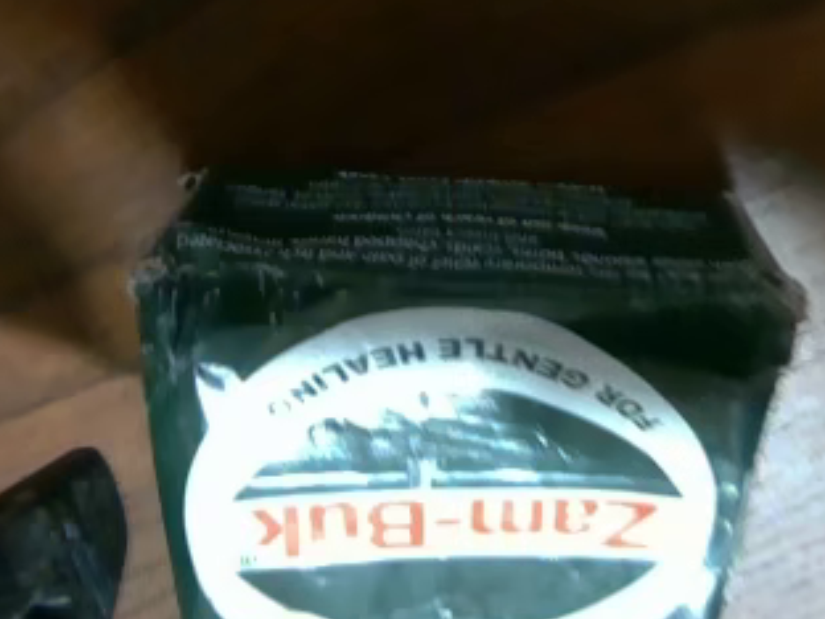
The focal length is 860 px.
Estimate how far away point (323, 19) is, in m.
0.094
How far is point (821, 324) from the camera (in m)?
0.113
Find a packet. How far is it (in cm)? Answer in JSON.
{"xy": [464, 358], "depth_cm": 8.1}
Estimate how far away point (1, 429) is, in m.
0.114
